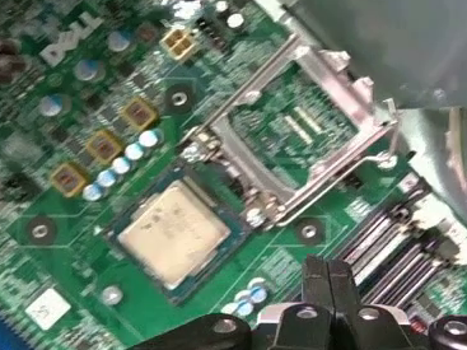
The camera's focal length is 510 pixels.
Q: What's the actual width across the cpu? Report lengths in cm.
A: 3.3
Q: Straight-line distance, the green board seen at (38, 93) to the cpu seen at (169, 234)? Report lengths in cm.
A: 7.6
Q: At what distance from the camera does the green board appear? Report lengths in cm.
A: 19.8
